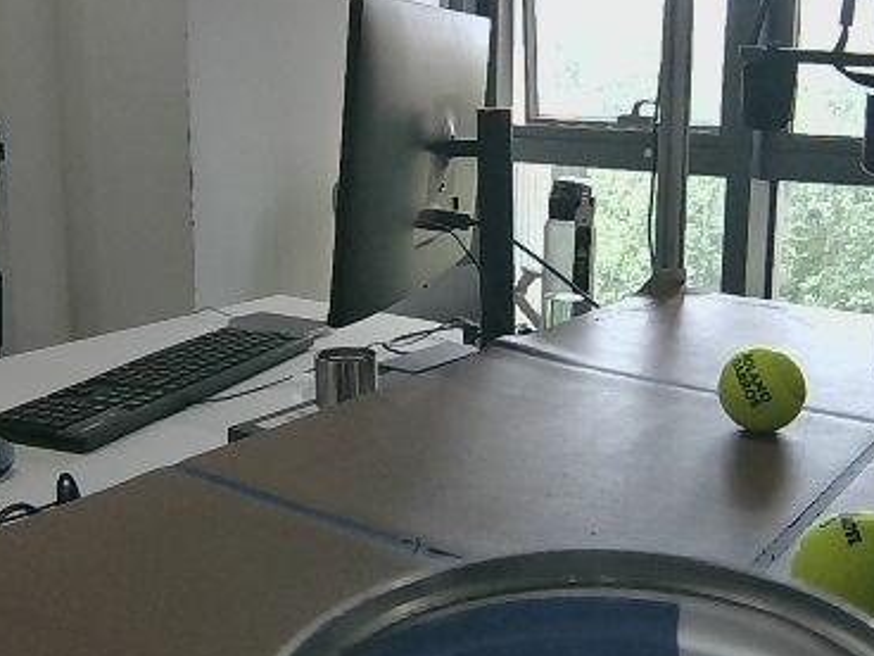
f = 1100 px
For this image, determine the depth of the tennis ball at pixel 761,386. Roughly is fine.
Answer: 86cm
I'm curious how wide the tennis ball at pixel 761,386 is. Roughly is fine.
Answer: 7cm
